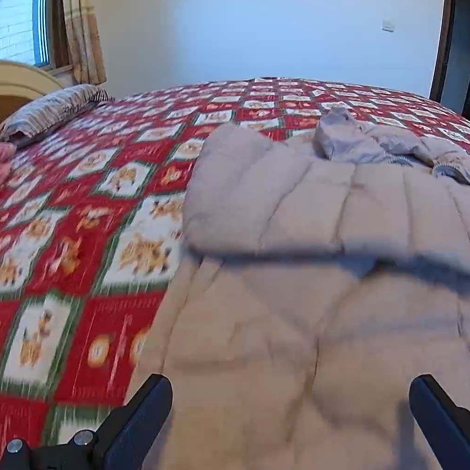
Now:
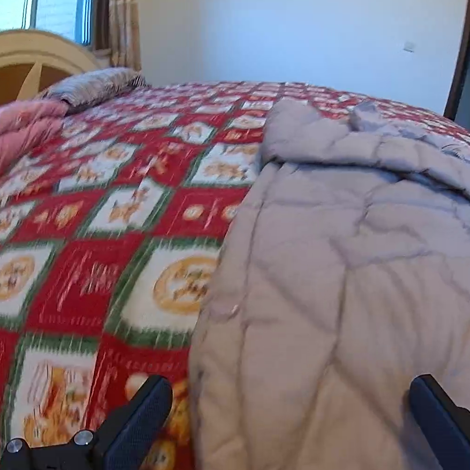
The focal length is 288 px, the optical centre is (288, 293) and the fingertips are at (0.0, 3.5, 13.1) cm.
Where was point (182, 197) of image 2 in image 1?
[90, 317]
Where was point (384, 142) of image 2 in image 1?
[356, 191]
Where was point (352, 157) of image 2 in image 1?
[302, 243]
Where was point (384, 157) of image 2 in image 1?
[352, 238]
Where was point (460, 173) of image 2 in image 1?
out of view
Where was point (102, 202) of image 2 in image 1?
[14, 328]
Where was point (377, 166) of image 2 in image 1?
[341, 256]
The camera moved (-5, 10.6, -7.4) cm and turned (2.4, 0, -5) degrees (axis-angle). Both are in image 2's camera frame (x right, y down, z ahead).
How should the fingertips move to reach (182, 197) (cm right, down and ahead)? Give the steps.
In image 1: (90, 317)
Lens distortion: too large to triangulate
Estimated depth ≈ 25.2 cm
Right of the camera ≈ -10.2 cm
Down from the camera ≈ -9.2 cm
Offset = (right, down, depth) - fingertips = (-10.2, -9.2, 25.2) - (0.0, 3.5, 13.1) = (-10.2, -12.7, 12.1) cm
Between the fingers? no
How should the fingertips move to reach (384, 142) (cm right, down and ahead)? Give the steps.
In image 1: (356, 191)
Lens distortion: too large to triangulate
Estimated depth ≈ 27.3 cm
Right of the camera ≈ 10.6 cm
Down from the camera ≈ -16.7 cm
Offset = (right, down, depth) - fingertips = (10.6, -16.7, 27.3) - (0.0, 3.5, 13.1) = (10.6, -20.2, 14.2) cm
Between the fingers? no
